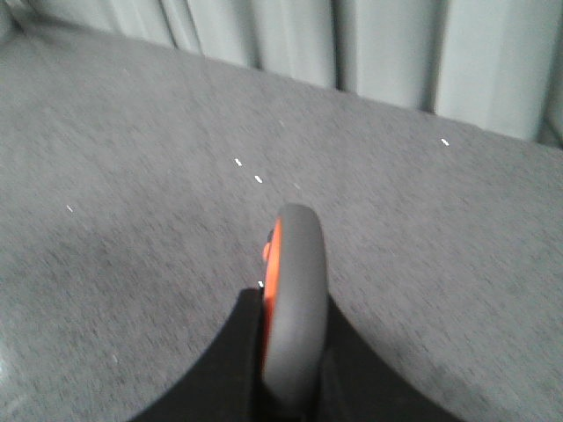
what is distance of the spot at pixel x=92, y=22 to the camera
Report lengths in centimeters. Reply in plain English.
Roughly 91.1 cm.

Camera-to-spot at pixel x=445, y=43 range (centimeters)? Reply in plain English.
I'd say 52.0 cm.

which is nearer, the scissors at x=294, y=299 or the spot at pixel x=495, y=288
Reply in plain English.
The scissors at x=294, y=299, by the look of it.

